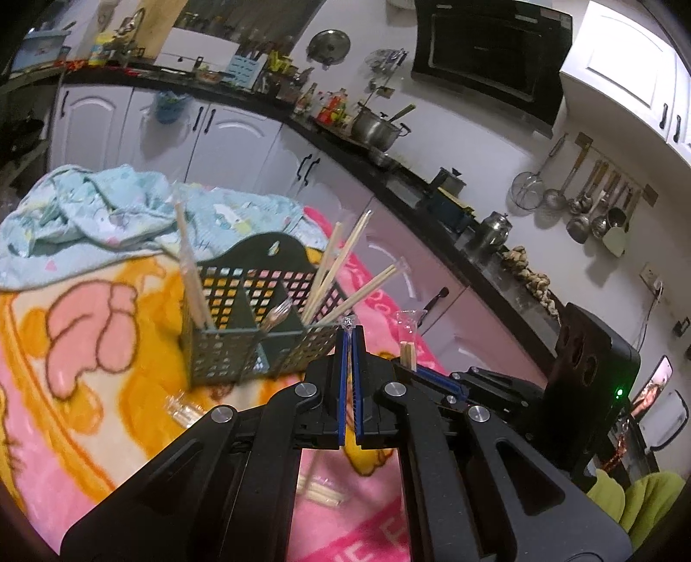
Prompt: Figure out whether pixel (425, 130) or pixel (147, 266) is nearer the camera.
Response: From the camera's viewpoint, the closer of pixel (147, 266) and pixel (425, 130) is pixel (147, 266).

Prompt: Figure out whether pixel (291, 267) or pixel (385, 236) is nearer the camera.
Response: From the camera's viewpoint, the closer of pixel (385, 236) and pixel (291, 267) is pixel (291, 267).

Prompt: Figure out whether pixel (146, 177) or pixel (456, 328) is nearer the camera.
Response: From the camera's viewpoint, the closer of pixel (456, 328) and pixel (146, 177) is pixel (146, 177).

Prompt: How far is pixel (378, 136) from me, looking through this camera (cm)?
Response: The image puts pixel (378, 136) at a depth of 111.0 cm.

